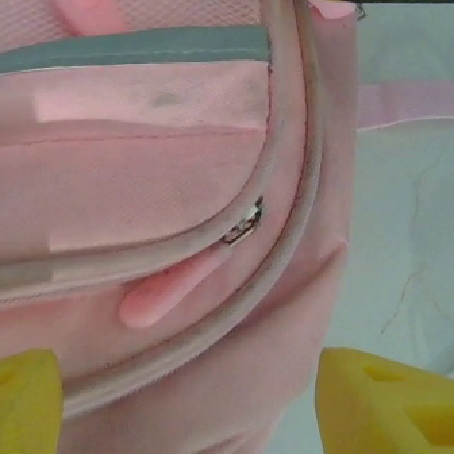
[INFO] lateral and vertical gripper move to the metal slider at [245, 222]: right by 0.015 metres, up by 0.001 metres
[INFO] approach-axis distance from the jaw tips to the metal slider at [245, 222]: 0.052 metres
